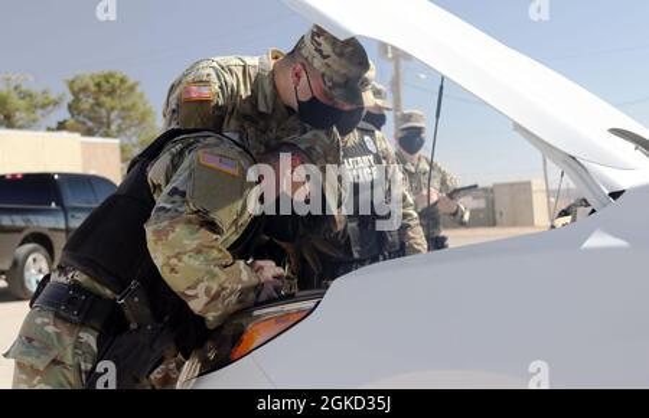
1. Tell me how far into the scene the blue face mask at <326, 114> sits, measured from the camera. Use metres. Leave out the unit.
2.49
